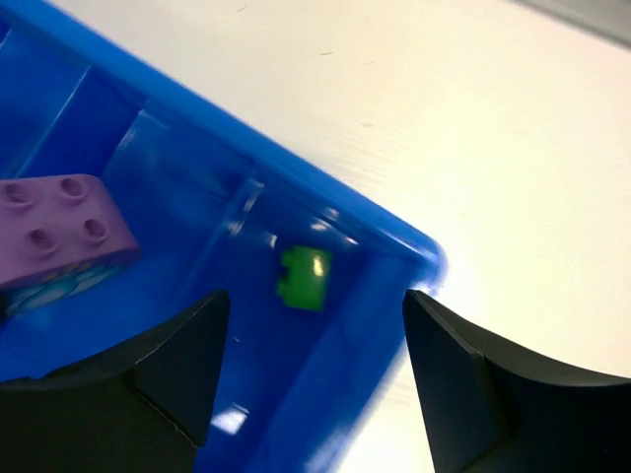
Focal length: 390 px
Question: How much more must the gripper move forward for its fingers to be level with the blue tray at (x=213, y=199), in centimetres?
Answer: Approximately 8.7 cm.

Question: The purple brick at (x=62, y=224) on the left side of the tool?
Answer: Yes

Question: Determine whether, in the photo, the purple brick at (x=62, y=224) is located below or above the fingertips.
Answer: In the photo, the purple brick at (x=62, y=224) is above the fingertips.

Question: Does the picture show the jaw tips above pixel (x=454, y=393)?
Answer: Yes.

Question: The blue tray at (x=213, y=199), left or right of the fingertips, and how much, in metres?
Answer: Approximately 0.060 m left.

